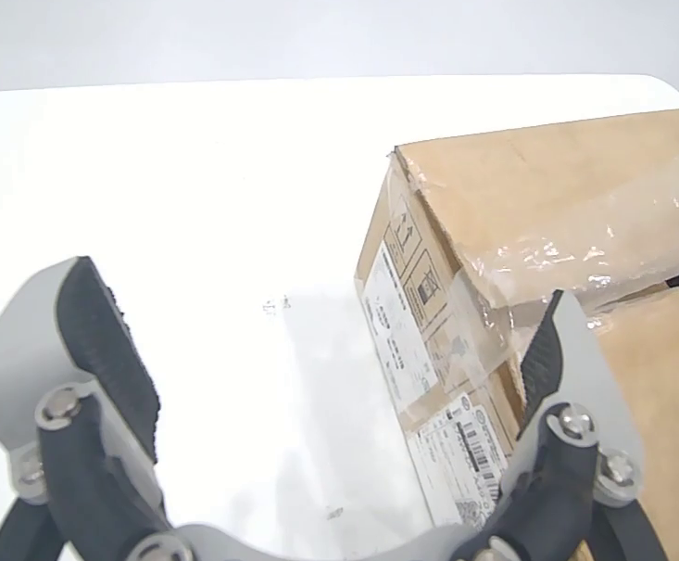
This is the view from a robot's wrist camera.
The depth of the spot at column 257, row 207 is 16.6 in.
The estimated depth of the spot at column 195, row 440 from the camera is 12.8 in.
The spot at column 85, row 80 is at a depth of 49.6 in.
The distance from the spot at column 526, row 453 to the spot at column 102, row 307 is 3.8 in.
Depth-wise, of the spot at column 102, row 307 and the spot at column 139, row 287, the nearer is the spot at column 102, row 307.
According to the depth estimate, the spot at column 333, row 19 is 61.4 in from the camera.
